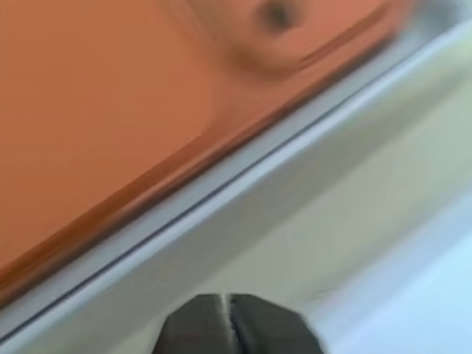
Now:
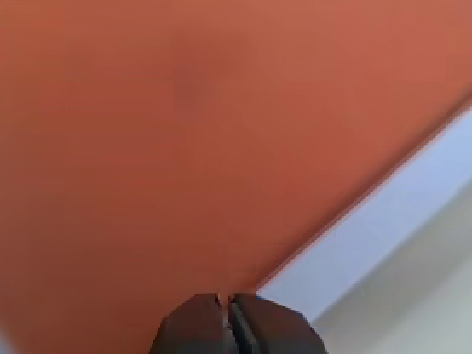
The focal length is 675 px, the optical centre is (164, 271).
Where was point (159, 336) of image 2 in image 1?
on the gripper
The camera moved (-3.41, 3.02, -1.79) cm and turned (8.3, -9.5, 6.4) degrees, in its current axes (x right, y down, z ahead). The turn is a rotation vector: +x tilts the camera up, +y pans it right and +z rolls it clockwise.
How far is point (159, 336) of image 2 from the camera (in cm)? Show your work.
Match in image 1: it moves with the camera, so can't triangulate
Depth: about 8.0 cm
